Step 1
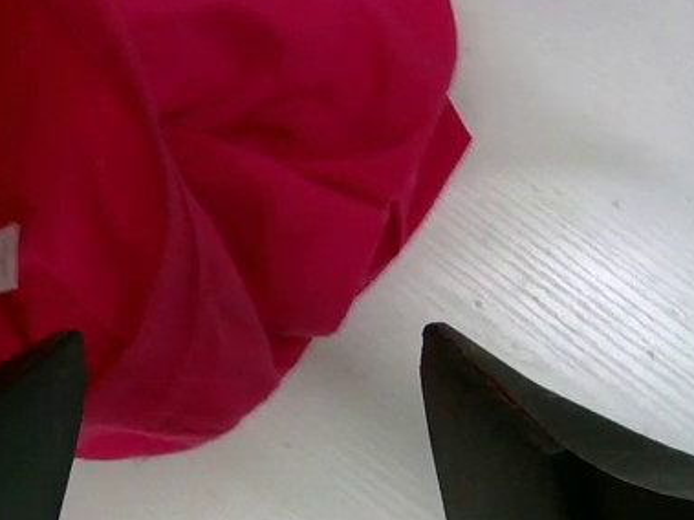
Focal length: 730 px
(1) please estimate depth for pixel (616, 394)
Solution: 27.8 centimetres
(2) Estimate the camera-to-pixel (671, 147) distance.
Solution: 28.4 centimetres
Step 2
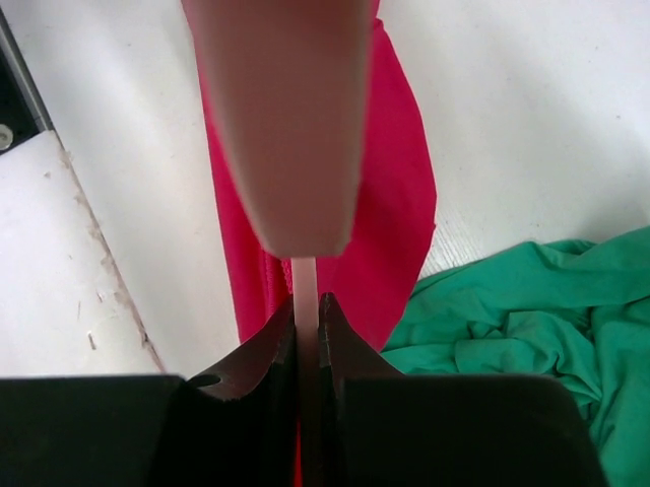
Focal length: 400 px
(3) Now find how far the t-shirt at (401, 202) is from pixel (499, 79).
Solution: 16.7 centimetres
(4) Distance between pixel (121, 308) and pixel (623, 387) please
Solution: 47.1 centimetres
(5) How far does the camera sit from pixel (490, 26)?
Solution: 41.6 centimetres
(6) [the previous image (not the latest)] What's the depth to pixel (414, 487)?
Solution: 27.8 centimetres
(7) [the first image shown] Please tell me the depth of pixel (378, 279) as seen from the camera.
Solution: 28.1 centimetres
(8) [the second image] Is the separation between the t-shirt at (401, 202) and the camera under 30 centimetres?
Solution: No
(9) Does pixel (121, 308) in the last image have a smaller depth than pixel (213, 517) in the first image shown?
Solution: No
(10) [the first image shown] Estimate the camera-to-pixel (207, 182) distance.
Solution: 25.4 centimetres
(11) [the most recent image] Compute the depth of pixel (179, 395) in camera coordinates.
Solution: 3.2 centimetres
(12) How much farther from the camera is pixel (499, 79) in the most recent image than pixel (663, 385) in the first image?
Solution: 13.3 centimetres
